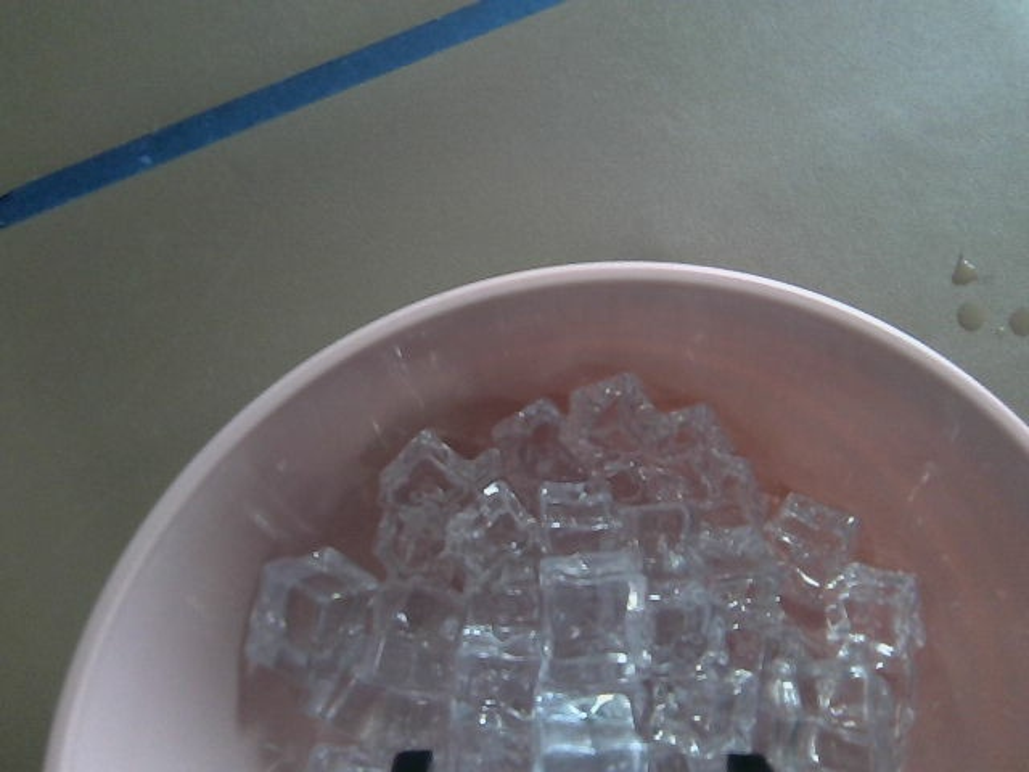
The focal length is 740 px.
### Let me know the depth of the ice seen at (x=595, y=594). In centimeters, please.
18.0 centimeters

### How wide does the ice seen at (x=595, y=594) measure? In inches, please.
1.0 inches

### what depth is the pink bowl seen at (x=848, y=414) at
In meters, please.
0.159 meters

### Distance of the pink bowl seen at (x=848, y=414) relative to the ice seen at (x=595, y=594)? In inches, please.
2.8 inches

